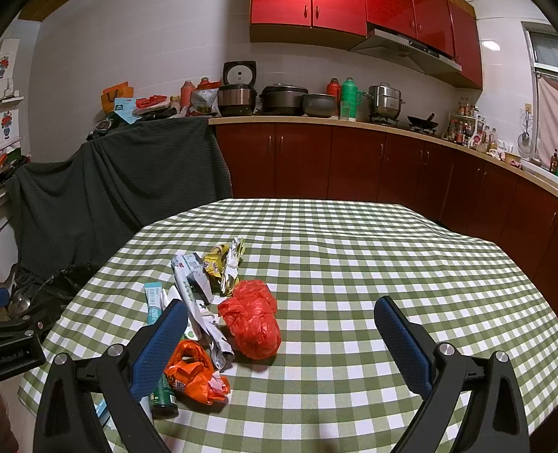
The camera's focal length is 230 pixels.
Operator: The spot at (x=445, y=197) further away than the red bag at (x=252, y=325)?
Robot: yes
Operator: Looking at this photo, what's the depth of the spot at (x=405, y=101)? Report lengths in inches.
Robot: 66.8 inches
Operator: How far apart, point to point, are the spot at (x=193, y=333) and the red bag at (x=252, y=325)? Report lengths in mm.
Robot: 58 millimeters
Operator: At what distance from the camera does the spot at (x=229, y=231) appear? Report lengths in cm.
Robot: 39.5 centimeters
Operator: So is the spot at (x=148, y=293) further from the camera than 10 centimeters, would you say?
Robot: yes
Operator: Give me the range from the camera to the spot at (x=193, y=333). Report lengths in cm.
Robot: 18.0 centimeters
